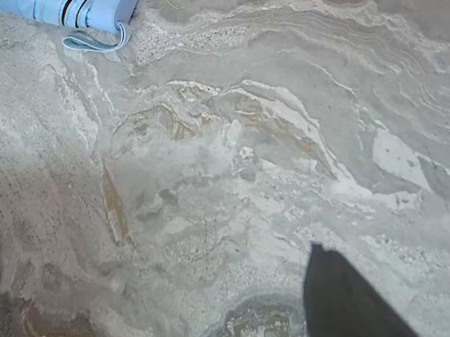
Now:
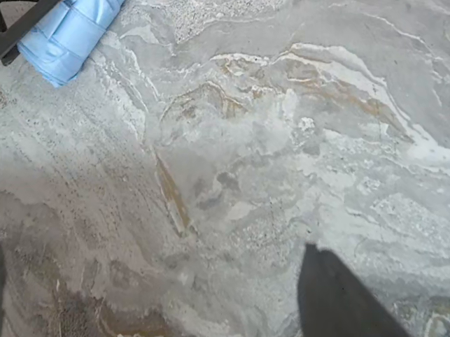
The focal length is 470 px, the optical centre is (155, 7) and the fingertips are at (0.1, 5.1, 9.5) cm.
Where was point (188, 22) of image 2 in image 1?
[151, 47]
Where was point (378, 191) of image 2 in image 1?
[302, 219]
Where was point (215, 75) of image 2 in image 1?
[169, 98]
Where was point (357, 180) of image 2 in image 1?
[285, 208]
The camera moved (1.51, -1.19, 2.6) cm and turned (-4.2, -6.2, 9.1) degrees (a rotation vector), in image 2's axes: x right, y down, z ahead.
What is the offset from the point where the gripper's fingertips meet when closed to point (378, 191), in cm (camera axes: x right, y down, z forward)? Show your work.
Same point in image 1: (302, 219)
Lens distortion: small, but non-square pixels can throw off triangulation
Estimated depth ≈ 25.2 cm
Right of the camera ≈ 12.0 cm
Down from the camera ≈ 9.3 cm
Offset = (right, down, depth) - fingertips = (12.0, 9.3, 25.2) - (0.1, 5.1, 9.5) = (11.9, 4.2, 15.7) cm
Would closing now pinch that exact spot? no
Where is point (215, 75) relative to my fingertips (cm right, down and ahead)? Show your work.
Same point in image 1: (169, 98)
Lens distortion: small, but non-square pixels can throw off triangulation
Estimated depth ≈ 32.8 cm
Right of the camera ≈ 4.2 cm
Down from the camera ≈ 4.4 cm
Offset = (right, down, depth) - fingertips = (4.2, 4.4, 32.8) - (0.1, 5.1, 9.5) = (4.1, -0.7, 23.3) cm
Would closing now pinch that exact spot? no
